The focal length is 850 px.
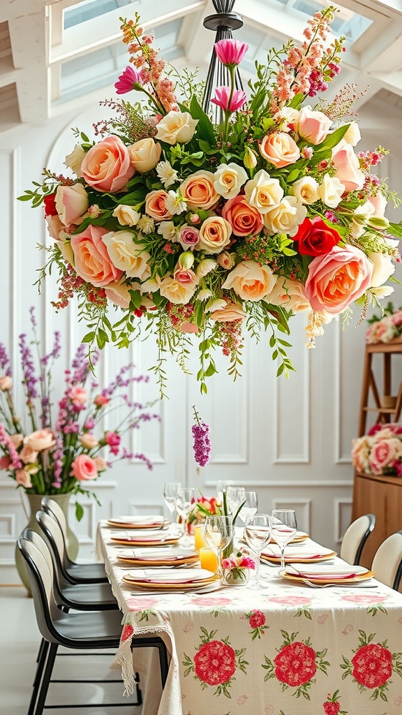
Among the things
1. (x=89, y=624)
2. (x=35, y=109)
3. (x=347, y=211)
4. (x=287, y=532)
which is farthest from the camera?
(x=35, y=109)

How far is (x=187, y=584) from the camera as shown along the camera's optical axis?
253 centimetres

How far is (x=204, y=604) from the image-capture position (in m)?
2.34

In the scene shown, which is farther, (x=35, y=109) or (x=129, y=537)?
(x=35, y=109)

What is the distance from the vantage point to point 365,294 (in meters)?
2.06

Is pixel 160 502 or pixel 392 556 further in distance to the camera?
pixel 160 502

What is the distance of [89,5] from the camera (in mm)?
4680

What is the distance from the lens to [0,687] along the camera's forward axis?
3893 mm

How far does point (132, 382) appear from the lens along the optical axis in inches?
237

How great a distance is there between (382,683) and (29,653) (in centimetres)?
264

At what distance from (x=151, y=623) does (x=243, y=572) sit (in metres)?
0.45

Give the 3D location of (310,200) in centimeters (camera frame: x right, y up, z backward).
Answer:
(24, 34, -185)

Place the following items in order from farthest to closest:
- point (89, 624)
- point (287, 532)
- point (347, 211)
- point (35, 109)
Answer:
point (35, 109), point (89, 624), point (287, 532), point (347, 211)

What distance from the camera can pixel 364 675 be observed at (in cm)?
228

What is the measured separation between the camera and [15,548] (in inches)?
226

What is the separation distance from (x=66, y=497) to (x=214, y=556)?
2735 mm

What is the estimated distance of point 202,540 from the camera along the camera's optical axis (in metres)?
3.27

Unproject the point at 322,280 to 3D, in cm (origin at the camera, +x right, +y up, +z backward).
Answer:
(26, 16, -180)

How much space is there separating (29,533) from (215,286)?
1.67m

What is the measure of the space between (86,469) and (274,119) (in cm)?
374

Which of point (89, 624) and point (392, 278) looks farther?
point (89, 624)

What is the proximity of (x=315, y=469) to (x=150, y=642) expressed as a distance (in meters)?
4.05

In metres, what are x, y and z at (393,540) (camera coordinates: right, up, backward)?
(0.75, -0.72, -3.32)
